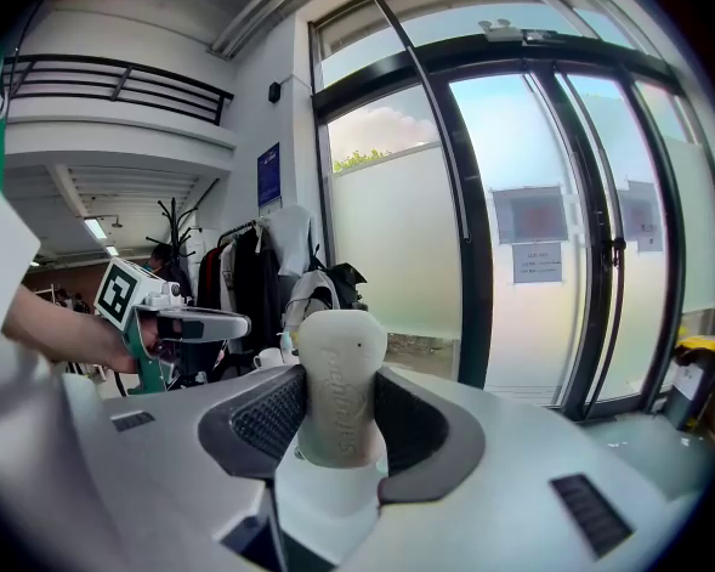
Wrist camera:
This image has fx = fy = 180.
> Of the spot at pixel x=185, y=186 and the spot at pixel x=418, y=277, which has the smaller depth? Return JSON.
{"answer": "spot at pixel x=418, y=277"}
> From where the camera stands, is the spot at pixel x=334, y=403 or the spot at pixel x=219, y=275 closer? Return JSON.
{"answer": "spot at pixel x=334, y=403"}
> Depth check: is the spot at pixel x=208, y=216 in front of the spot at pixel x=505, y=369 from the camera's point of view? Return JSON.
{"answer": false}
